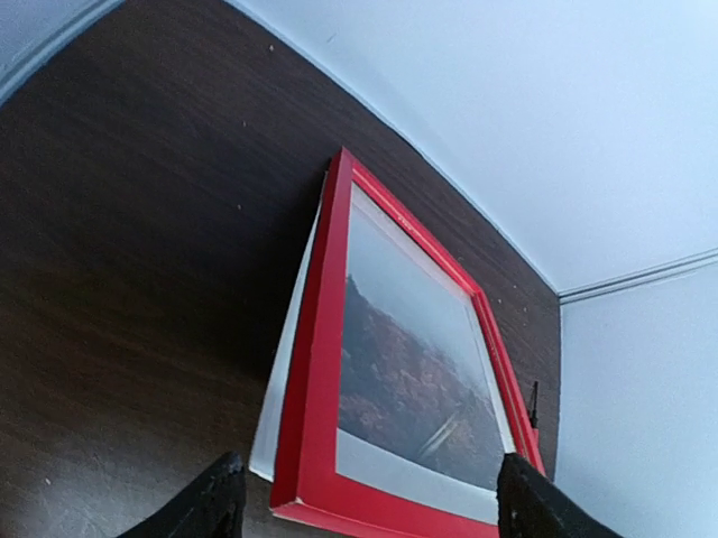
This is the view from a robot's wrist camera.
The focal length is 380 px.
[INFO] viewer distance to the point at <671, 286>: 0.757 m.
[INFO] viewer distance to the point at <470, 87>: 0.537 m.
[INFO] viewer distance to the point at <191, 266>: 0.324 m.
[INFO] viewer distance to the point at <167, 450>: 0.266 m.
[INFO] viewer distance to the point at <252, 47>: 0.435 m.
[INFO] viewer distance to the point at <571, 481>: 0.731 m.
